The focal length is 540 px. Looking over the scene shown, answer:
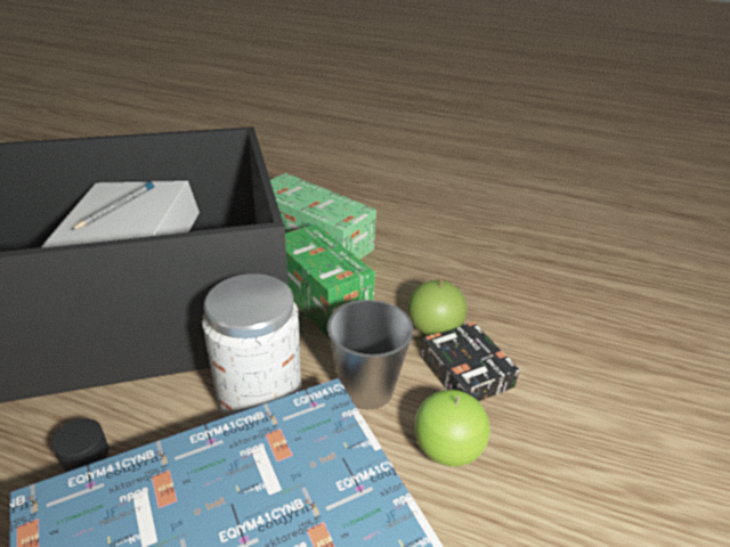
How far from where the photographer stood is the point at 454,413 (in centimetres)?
47.7

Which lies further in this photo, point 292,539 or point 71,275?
point 71,275

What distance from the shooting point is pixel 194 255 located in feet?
1.66

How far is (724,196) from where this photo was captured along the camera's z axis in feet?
3.23

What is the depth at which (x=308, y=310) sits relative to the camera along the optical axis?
66.0 centimetres

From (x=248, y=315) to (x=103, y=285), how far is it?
146 mm

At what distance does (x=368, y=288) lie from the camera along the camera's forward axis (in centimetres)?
63.8

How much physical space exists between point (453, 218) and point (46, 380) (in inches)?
23.88

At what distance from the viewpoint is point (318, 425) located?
0.47 m

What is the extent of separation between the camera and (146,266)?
0.50m

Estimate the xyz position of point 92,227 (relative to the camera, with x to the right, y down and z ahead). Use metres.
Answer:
(-0.302, -0.051, 0.601)

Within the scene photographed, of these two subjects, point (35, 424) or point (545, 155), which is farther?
point (545, 155)

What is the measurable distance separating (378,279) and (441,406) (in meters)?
0.28

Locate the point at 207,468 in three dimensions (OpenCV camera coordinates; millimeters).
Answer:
(-126, 156, 433)

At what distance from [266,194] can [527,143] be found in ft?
2.50

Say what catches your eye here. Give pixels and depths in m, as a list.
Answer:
- box (469,361): 0.576 m
- cup (370,337): 0.579 m
- cylinder (80,443): 0.478 m
- jar (252,342): 0.465 m

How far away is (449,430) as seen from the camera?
1.543 ft

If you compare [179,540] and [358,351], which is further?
[358,351]
